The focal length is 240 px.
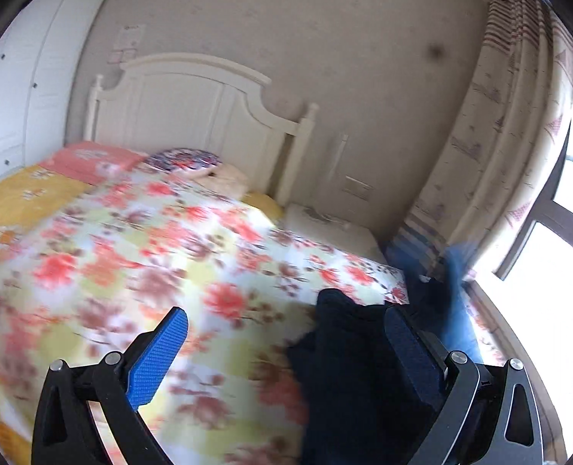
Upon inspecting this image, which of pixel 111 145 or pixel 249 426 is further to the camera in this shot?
pixel 111 145

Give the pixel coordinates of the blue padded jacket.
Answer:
(346, 391)

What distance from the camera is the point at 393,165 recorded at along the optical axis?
3.865 ft

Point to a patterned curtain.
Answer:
[494, 143]

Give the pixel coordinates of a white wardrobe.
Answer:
(14, 86)

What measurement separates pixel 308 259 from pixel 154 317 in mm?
361

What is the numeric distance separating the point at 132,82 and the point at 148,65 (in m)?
0.150

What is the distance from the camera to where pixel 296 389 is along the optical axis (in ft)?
0.812

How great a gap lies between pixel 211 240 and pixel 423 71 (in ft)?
4.530

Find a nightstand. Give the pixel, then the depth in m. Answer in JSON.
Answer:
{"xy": [331, 227], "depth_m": 1.159}

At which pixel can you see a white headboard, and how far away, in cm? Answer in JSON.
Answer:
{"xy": [193, 101], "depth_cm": 106.1}

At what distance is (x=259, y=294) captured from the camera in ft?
1.253

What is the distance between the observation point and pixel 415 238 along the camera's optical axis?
1.009 m

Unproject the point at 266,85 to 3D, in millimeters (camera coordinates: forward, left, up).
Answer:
(1054, 104, 764)

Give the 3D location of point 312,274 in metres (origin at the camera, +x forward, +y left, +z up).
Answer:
(0.481, -0.053, -0.087)

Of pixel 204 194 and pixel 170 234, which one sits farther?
pixel 204 194

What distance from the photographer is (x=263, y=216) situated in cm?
62.0

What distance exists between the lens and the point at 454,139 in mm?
880

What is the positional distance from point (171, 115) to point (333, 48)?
0.949 meters

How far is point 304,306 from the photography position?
0.390 m

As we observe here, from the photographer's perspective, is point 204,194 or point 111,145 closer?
point 204,194

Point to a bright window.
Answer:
(544, 277)

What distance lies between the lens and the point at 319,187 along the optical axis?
1.254 metres
